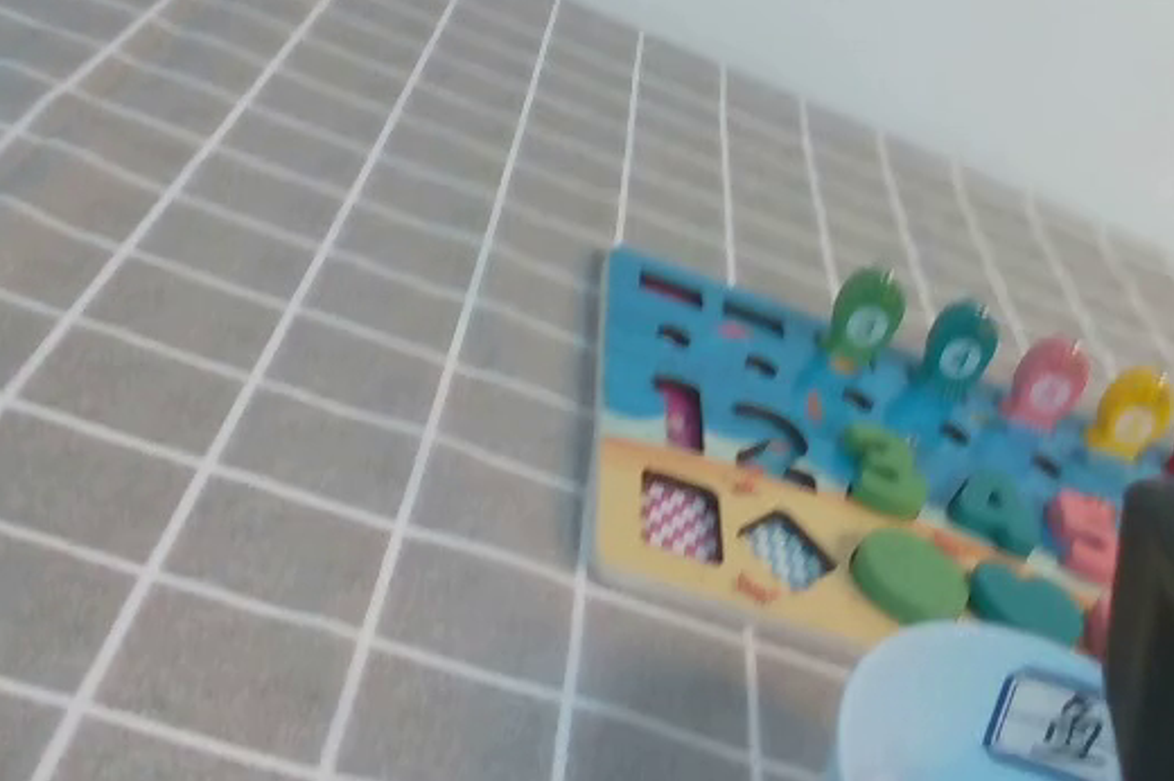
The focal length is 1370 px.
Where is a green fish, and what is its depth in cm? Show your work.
Position in the image: (865, 317)
Opposite edges: (848, 372), (882, 269)
Size in pixels = √((882 − 848)² + (372 − 269)²) = 108 px
Real size ≈ 4.1 cm
Depth = focal length × real size / size in pixels = 1370 × 4.1 / 108 = 52.0 cm
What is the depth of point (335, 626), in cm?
30.6
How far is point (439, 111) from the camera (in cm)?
55.8
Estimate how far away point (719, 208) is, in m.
0.593
